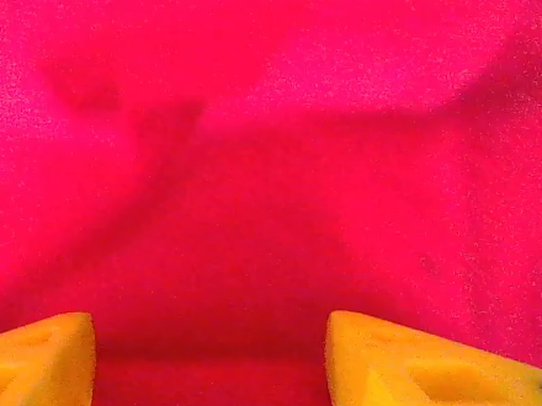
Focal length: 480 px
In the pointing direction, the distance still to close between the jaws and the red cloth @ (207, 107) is 3.1 centimeters.
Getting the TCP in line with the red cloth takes 0.1 centimeters left and 3.5 centimeters up.
